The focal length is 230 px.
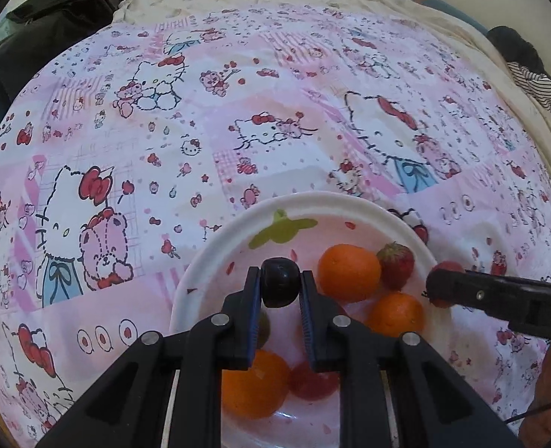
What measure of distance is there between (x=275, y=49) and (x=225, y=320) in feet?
1.092

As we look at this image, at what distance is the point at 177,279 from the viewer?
5.18 inches

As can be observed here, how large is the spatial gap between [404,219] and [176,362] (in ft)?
0.571

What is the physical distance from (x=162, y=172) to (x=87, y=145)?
0.351ft

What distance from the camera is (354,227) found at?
16.6cm

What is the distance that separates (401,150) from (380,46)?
11.63 inches

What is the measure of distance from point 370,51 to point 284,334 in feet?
1.375

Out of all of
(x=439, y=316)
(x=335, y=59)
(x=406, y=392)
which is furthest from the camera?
(x=335, y=59)

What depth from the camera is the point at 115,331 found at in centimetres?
11.2

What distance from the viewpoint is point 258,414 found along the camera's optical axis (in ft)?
0.313

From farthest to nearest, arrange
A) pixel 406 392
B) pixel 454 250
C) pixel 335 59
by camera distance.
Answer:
pixel 335 59 > pixel 454 250 > pixel 406 392

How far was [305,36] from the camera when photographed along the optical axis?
0.278 meters

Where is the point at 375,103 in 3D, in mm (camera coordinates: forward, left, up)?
(220, -114, 137)

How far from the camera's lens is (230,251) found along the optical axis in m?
0.145

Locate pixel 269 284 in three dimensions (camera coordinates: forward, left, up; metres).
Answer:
(0.105, 0.003, -0.028)

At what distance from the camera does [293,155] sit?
18.2 centimetres

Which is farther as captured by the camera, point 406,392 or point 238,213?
point 238,213

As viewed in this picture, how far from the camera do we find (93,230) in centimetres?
13.2

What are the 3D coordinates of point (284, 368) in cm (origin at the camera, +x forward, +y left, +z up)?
(10.9, -0.4, -7.9)

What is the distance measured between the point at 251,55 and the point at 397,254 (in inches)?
11.49

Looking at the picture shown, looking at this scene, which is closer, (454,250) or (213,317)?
(213,317)

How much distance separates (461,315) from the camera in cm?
14.8

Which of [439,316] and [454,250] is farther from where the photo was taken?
[454,250]
